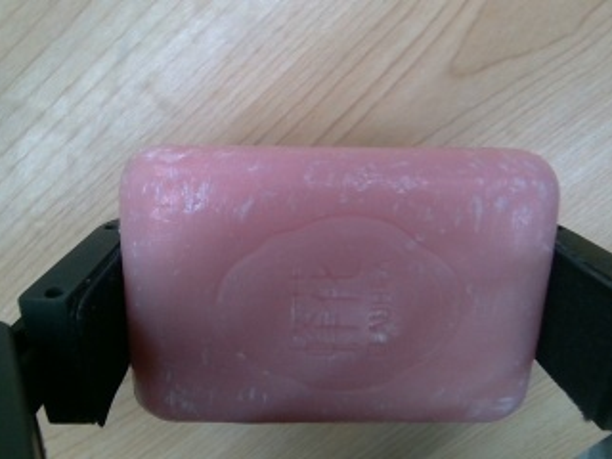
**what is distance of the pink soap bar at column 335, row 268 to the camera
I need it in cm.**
7 cm

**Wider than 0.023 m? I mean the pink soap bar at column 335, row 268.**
Yes

